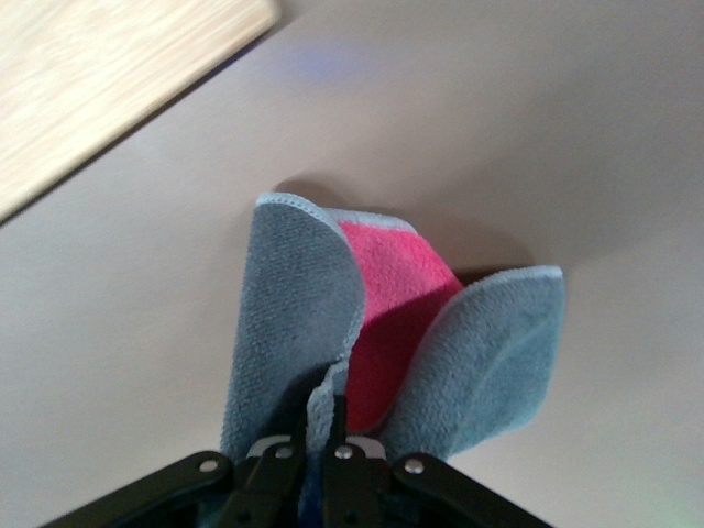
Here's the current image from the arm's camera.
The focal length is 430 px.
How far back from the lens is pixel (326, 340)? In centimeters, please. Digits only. 16
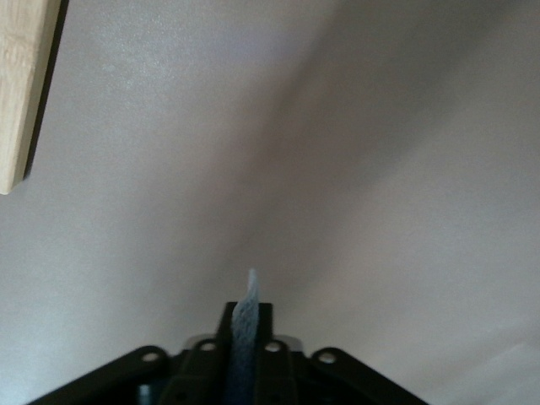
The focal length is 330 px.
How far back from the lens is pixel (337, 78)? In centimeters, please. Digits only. 20
